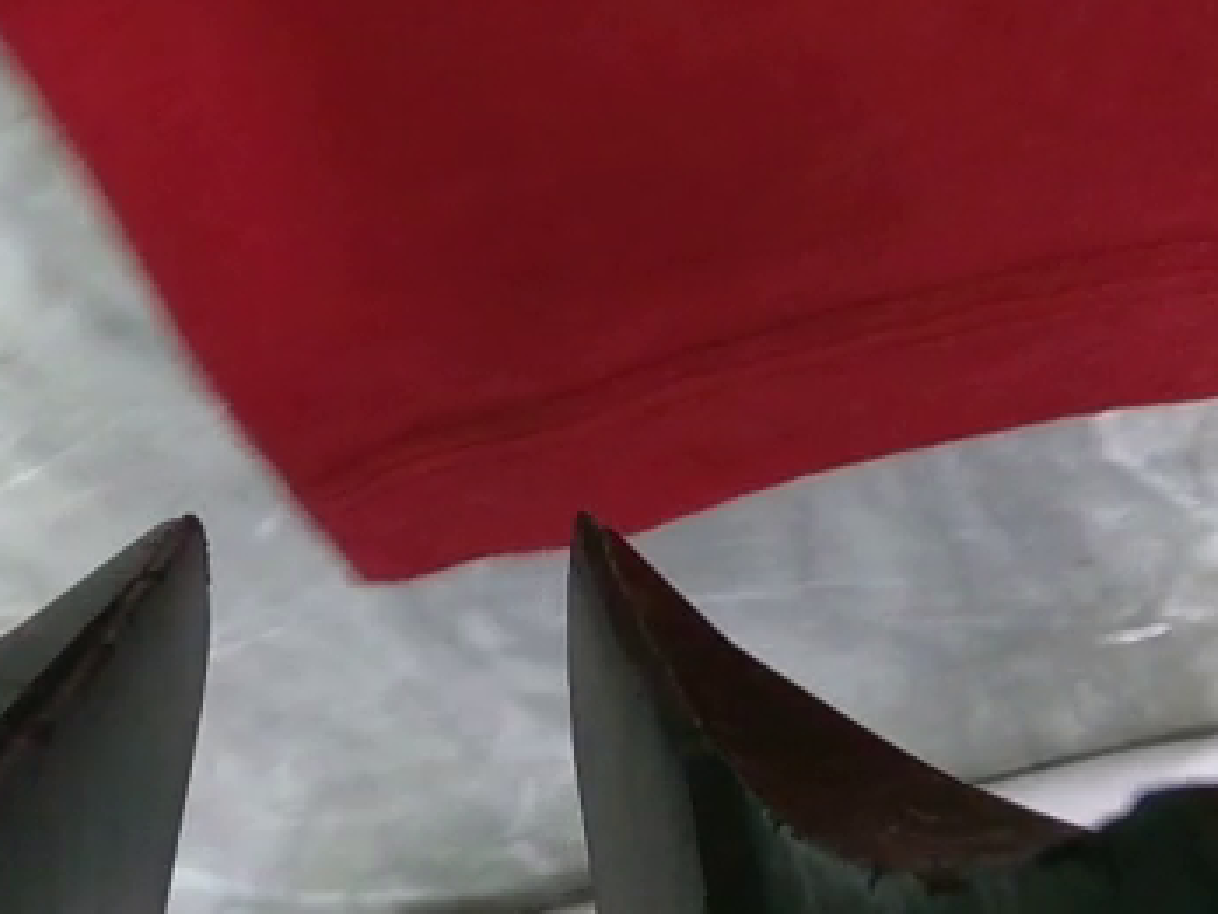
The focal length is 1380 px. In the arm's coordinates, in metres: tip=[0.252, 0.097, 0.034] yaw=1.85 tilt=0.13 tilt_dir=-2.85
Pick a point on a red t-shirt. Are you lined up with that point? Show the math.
Red t-shirt: at (663, 33)
Going straight down, the gripper lands at: (387, 413)
Gap right in the image ≈ 0.028 m
Gap up in the image ≈ 0.050 m
Image right, in the arm's axes = (cos(yaw), sin(yaw)) = (cos(1.85), sin(1.85)) = (-0.276, 0.961)
Image up, in the arm's axes = (-sin(yaw), cos(yaw)) = (-0.961, -0.276)
Move = gap right · image right + gap up · image up = 0.028 · (-0.276, 0.961) + 0.050 · (-0.961, -0.276) = (-0.056, 0.013) m
Target = tip + move = (0.252, 0.097) + (-0.056, 0.013) = (0.196, 0.110) m
Distance to move = √((-0.056)² + 0.013²) = 0.057 m
Lined up (within 0.02 m)? 0.057 ≥ 0.02, so no
